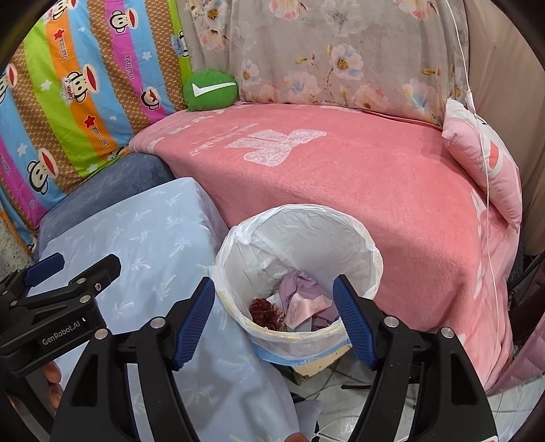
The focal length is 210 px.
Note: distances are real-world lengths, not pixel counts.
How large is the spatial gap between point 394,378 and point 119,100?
1.312 metres

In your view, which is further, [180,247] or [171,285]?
[180,247]

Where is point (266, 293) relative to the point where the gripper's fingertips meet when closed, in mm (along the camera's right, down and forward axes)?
(-17, 112, 337)

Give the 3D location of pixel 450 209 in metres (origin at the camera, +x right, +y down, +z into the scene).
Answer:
(0.348, -0.037, 0.308)

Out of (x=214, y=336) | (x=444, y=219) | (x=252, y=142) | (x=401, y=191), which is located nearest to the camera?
(x=214, y=336)

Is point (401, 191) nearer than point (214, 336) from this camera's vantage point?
No

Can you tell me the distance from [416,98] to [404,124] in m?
0.144

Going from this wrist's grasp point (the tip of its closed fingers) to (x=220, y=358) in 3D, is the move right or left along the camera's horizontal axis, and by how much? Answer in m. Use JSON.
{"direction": "left", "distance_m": 0.066}

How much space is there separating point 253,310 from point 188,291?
0.168 m

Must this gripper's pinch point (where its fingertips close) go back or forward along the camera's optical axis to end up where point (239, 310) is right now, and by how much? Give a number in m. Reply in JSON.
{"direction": "forward", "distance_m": 0.119}

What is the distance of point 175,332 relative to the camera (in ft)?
0.230

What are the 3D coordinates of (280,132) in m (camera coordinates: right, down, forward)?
(0.021, -0.310, 0.631)

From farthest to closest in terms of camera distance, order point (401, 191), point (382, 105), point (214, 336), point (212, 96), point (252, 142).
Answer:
1. point (212, 96)
2. point (382, 105)
3. point (252, 142)
4. point (401, 191)
5. point (214, 336)

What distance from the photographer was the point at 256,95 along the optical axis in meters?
1.072

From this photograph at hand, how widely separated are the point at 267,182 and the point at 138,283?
326 mm

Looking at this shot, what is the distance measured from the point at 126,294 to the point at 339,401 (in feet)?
2.966

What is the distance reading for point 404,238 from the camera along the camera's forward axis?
0.301 meters

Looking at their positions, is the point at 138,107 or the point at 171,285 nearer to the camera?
the point at 171,285

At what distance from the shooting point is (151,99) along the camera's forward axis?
2.910 feet

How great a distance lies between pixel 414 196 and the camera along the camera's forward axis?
345mm

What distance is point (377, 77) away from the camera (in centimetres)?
62.4

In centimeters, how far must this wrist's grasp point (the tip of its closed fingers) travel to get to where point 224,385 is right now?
16.8

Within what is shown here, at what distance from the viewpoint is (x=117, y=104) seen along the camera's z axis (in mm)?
732

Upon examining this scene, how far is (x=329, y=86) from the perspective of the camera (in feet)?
2.609

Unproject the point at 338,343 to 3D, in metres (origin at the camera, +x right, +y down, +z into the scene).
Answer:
(0.094, 0.168, 0.267)

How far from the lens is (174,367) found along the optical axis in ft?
0.195

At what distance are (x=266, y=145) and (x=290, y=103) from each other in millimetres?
640
